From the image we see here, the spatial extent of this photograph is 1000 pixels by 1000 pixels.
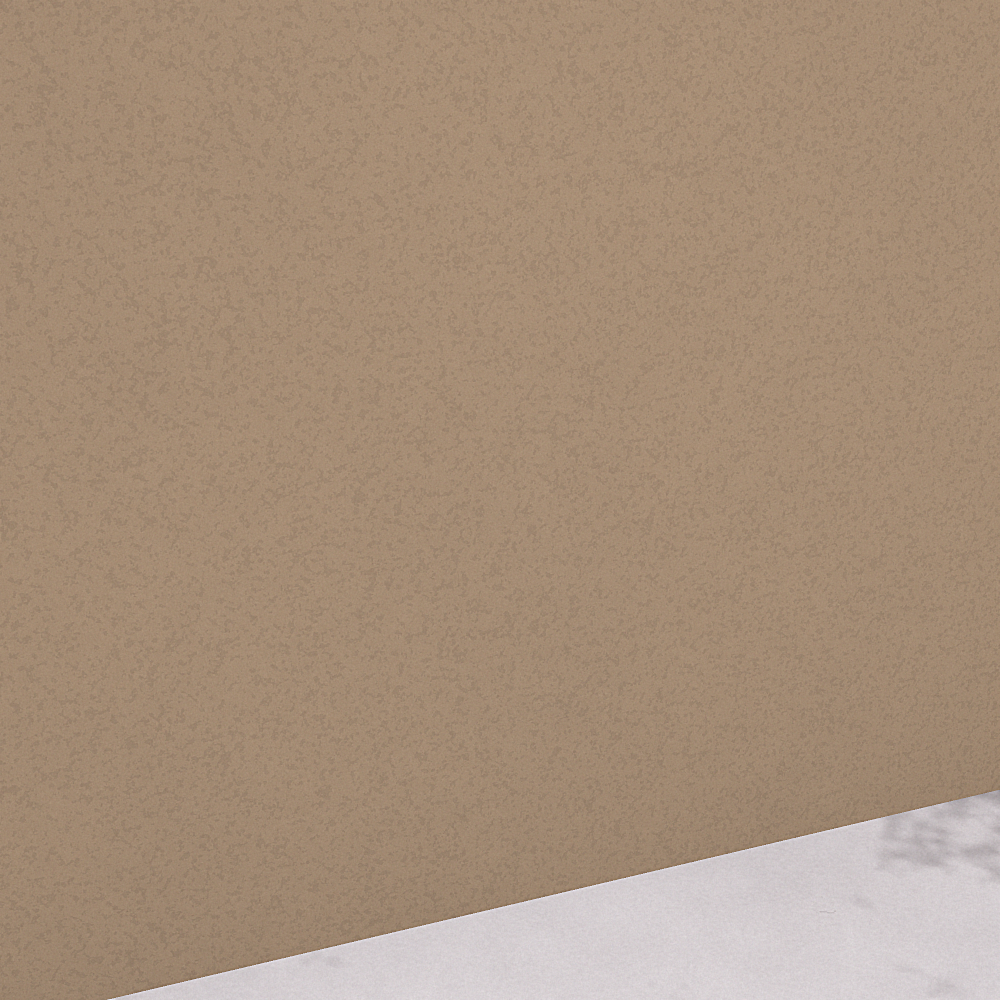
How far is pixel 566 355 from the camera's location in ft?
0.67

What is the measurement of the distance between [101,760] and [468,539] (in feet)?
0.17

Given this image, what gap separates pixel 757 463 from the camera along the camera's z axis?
8.70 inches

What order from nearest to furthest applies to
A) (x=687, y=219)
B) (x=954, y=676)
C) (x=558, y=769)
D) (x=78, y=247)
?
(x=78, y=247), (x=687, y=219), (x=558, y=769), (x=954, y=676)

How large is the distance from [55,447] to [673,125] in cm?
8.3

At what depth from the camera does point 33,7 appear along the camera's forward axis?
167 mm

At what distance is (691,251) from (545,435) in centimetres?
3.0

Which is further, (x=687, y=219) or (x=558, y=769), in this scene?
(x=558, y=769)

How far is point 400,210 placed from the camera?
18.9 centimetres

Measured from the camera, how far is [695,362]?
21.2cm

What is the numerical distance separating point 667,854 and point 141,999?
78 mm

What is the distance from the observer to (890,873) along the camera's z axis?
24.0 centimetres

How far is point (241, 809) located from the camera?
210 mm

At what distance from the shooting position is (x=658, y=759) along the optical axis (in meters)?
0.23

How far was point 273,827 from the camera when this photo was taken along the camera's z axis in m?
0.21

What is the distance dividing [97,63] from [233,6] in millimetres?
16

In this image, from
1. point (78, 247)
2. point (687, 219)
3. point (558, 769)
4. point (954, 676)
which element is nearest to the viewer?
point (78, 247)

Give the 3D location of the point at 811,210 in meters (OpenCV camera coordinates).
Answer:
(0.040, -0.037, 0.210)

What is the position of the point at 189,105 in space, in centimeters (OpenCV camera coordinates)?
(-3.4, -4.3, 17.6)

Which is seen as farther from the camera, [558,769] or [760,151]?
[558,769]

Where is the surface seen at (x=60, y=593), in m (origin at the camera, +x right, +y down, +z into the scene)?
(-0.051, 0.011, 0.191)

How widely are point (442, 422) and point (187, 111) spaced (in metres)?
0.05
